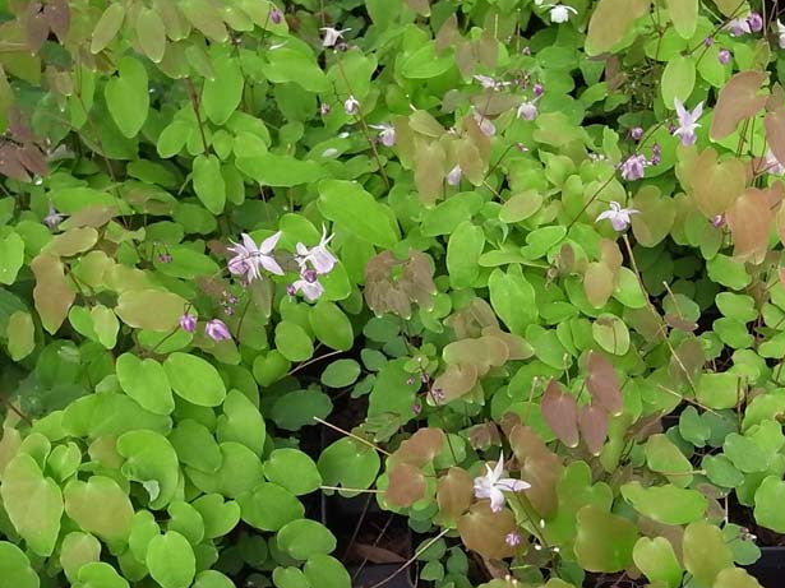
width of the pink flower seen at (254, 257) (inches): 1.3
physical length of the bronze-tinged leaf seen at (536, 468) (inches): 1.8
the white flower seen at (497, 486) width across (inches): 1.1
